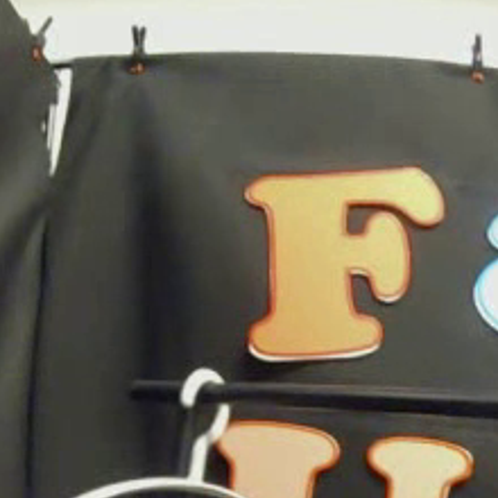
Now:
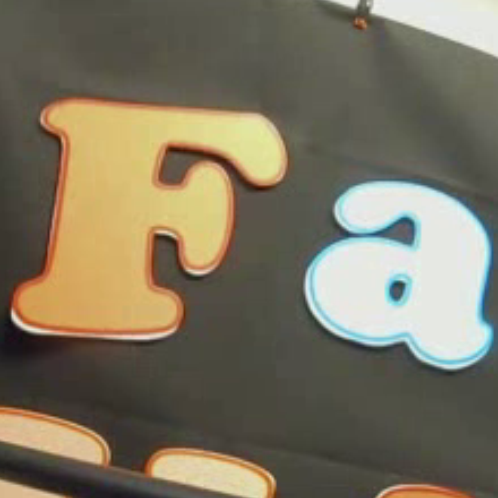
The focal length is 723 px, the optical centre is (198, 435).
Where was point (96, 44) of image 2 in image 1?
[273, 129]
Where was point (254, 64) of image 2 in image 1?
[400, 126]
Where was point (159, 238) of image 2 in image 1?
[354, 277]
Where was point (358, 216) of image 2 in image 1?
out of view
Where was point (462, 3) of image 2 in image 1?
out of view
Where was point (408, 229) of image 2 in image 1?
out of view
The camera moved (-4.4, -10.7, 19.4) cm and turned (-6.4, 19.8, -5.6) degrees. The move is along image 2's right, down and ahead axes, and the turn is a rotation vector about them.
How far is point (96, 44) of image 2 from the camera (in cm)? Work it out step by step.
Same point in image 1: (273, 129)
Lens distortion: too large to triangulate
Depth by eye ≈ 73.8 cm
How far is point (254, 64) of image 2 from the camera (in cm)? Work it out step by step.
Same point in image 1: (400, 126)
Lens distortion: too large to triangulate
Depth by eye ≈ 77.6 cm
